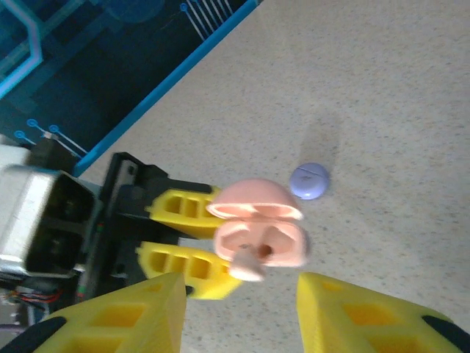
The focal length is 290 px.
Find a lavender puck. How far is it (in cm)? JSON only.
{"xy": [309, 181], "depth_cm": 35.2}
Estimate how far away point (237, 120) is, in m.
0.51
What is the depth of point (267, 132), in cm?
46.2
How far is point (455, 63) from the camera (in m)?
0.37
